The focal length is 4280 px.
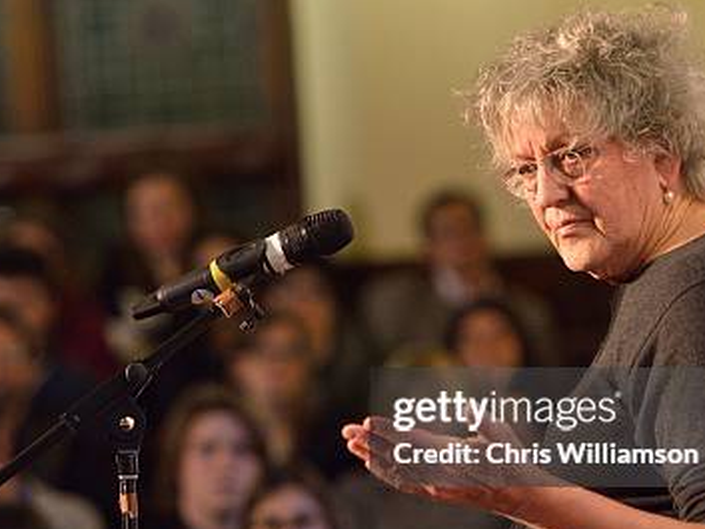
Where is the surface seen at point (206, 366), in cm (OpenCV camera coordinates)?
(-36, 25, 1047)

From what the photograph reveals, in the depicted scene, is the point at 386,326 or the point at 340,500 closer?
the point at 340,500

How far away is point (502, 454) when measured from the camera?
373 centimetres

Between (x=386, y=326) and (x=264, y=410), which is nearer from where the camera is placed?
(x=264, y=410)

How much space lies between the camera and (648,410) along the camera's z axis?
401 cm

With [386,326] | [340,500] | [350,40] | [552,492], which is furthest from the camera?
[350,40]

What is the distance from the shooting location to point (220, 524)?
8.65 meters

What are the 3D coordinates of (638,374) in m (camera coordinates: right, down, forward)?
(0.27, 0.10, 4.03)

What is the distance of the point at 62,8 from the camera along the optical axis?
14.9 meters

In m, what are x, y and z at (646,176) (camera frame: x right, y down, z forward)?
(0.28, -0.08, 4.14)

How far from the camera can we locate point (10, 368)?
33.1ft

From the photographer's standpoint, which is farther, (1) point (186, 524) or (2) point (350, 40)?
(2) point (350, 40)

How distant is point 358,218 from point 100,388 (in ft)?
30.2

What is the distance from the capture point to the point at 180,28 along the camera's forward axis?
14856 millimetres

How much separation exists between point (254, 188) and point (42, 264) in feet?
12.0

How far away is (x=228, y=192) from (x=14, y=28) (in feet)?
3.12

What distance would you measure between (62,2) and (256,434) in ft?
21.0

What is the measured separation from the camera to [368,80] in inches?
539

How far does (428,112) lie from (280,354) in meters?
3.64

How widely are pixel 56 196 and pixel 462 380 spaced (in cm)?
1053

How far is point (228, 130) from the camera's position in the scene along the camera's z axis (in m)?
14.7

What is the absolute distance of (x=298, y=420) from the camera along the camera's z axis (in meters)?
9.72

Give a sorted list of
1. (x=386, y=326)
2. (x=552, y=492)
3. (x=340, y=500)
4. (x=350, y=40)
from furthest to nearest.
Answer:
(x=350, y=40), (x=386, y=326), (x=340, y=500), (x=552, y=492)
